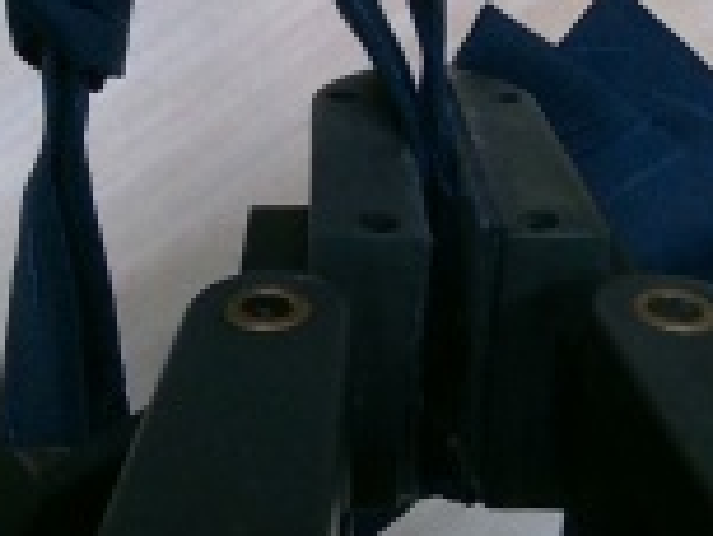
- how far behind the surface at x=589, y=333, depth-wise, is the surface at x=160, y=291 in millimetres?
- Around 99 mm, I think.
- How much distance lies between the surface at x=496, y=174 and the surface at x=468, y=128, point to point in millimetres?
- Just about 10 mm.
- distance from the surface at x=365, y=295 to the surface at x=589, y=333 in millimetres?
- It comes to 19 mm.
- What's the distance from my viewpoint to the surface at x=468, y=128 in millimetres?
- I'd say 99 mm.
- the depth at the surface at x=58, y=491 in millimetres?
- It's roughly 69 mm from the lens.
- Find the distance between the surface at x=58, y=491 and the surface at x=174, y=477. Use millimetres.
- approx 12 mm
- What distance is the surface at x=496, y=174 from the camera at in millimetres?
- The camera is 91 mm from the surface at x=496, y=174.
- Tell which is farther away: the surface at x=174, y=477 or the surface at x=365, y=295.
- I think the surface at x=365, y=295.
